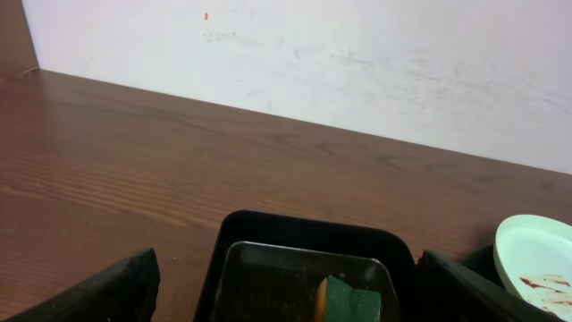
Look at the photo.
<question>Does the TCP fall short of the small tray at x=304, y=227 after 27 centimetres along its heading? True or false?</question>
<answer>false</answer>
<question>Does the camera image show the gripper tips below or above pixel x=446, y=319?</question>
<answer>In the camera image, the gripper tips are above pixel x=446, y=319.</answer>
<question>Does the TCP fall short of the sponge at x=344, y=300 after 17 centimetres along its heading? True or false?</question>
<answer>false</answer>
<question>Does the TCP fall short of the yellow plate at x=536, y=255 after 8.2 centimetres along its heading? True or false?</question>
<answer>true</answer>
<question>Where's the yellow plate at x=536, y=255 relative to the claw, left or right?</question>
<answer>I'm going with right.</answer>
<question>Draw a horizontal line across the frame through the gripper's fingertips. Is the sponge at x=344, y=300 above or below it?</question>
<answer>In the frame, the sponge at x=344, y=300 is below the gripper's fingertips.</answer>
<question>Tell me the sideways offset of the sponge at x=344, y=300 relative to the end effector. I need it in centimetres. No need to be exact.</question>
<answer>From here, 5 centimetres to the right.</answer>
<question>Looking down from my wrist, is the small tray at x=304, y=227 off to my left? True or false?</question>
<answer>false</answer>
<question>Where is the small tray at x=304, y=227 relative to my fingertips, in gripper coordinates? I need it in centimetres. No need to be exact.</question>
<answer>Move 2 centimetres to the right, 12 centimetres down and 17 centimetres forward.</answer>
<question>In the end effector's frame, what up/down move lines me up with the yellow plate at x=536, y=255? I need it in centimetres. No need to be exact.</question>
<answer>Shift 18 centimetres down.</answer>
